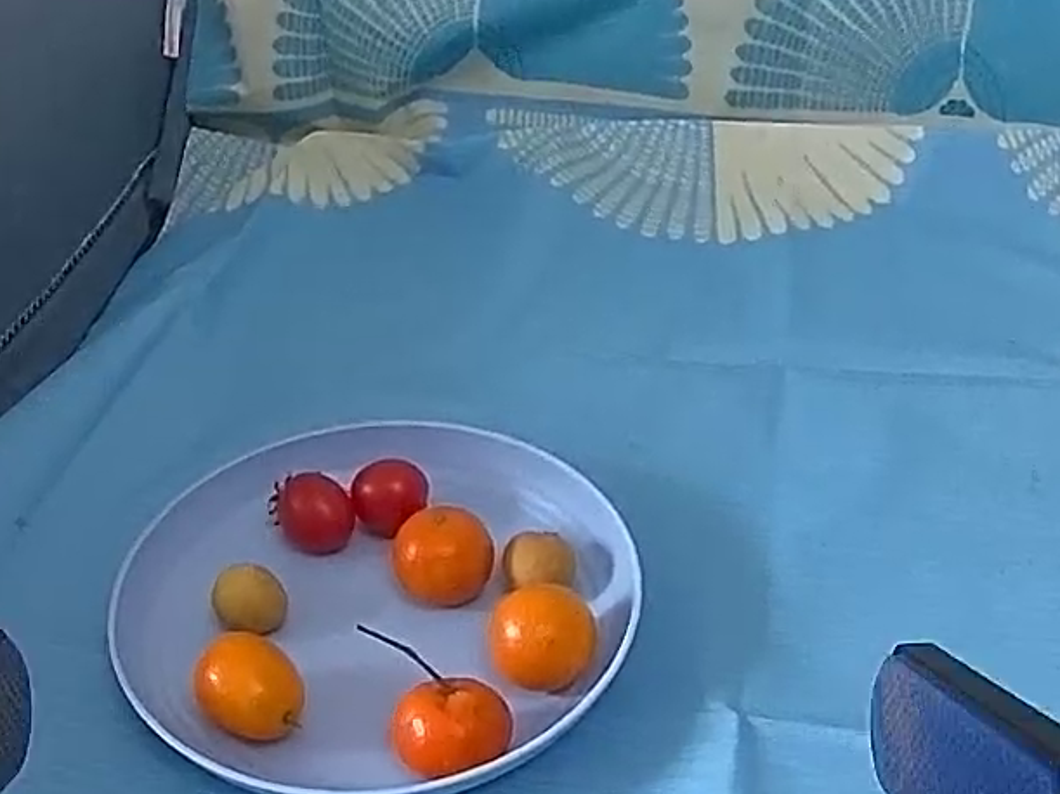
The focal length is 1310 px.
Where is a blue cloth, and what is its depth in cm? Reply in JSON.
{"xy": [847, 436], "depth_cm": 55.1}
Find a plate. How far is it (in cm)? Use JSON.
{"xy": [337, 765], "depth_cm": 42.5}
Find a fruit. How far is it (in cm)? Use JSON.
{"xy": [538, 631], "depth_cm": 43.9}
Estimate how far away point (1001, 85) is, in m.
0.726
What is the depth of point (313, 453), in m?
0.546
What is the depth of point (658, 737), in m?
0.427
